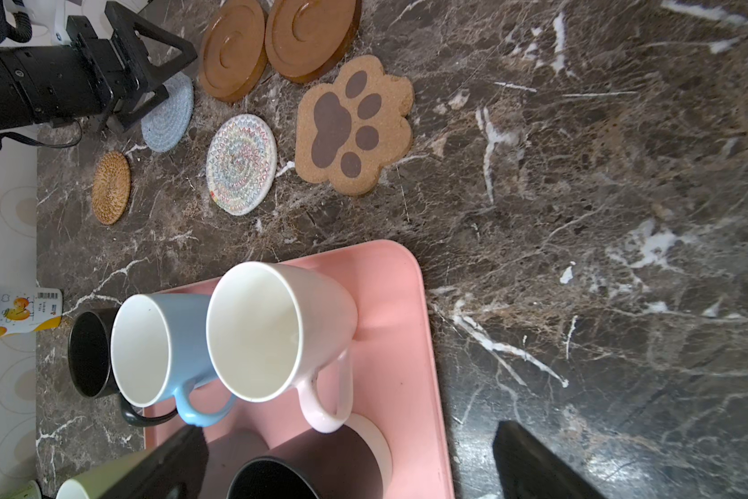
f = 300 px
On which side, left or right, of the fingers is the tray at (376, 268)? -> right
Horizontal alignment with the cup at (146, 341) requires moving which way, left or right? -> left
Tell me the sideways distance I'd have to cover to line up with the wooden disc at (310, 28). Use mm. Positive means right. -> -36
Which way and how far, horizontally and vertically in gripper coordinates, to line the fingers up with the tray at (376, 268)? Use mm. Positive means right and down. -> [25, 31]
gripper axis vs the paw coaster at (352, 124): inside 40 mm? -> No
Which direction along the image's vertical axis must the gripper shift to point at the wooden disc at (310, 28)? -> up
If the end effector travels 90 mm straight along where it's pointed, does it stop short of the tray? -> Yes
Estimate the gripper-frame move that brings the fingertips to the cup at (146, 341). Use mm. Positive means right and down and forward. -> [-180, 89, 153]
